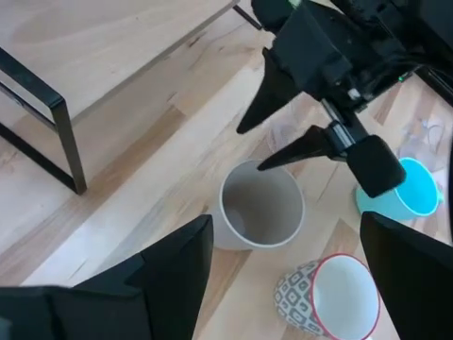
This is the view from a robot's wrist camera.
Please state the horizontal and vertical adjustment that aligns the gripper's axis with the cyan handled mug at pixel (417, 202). right by 0.227 m; down by 0.140 m
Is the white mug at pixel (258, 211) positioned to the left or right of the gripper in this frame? left
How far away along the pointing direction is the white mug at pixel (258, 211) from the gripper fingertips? about 0.231 m
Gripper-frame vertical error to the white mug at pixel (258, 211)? down by 0.111 m
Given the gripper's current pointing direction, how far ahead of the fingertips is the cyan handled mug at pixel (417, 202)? about 0.316 m
